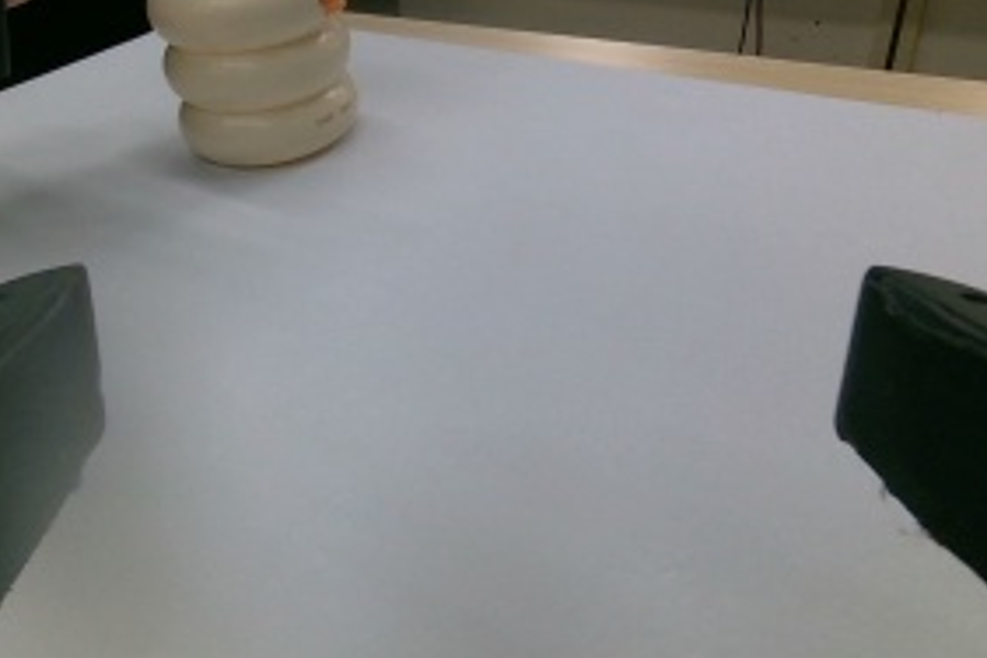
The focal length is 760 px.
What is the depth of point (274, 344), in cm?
28.5
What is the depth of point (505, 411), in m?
0.242
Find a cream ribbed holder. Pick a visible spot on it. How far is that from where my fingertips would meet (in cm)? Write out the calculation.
Where the fingertips would meet: pixel (457, 285), depth: about 11.2 cm
Cream ribbed holder: pixel (253, 29), depth: about 36.8 cm
Forward = object depth - fingertip depth = 36.8 - 11.2 = 25.6 cm
Right of the fingertips: about -7.8 cm
Down from the fingertips: about -10.9 cm
Straight-line distance = sqrt(forward^2 + right^2 + down^2) = sqrt(25.6^2 + (-7.8)^2 + (-10.9)^2) = 28.9 cm
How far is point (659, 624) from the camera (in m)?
0.178
